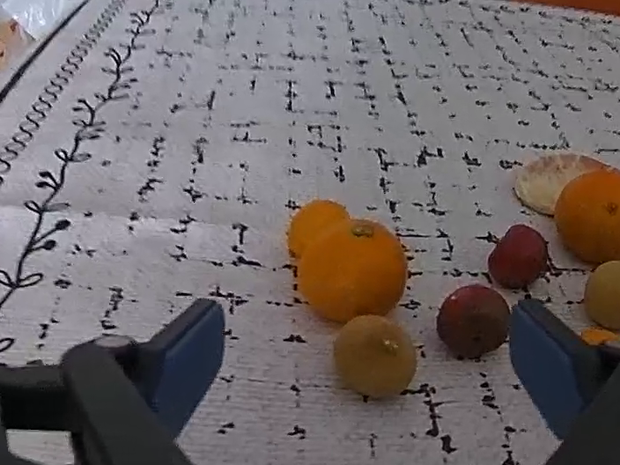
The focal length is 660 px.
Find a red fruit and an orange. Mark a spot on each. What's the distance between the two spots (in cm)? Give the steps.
Red fruit: pixel (520, 257), depth ≈ 25.3 cm
Orange: pixel (604, 209), depth ≈ 26.5 cm
Difference in the image plane ≈ 4.3 cm
Depth difference = 26.5 - 25.3 = 1.2 cm
Distance = √(difference in the image plane² + depth difference²) = √(4.3² + 1.2²) = 4.5 cm
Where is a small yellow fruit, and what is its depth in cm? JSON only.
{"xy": [619, 292], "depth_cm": 23.7}
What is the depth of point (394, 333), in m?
0.202
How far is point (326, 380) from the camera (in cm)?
20.7
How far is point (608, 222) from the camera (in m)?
0.263
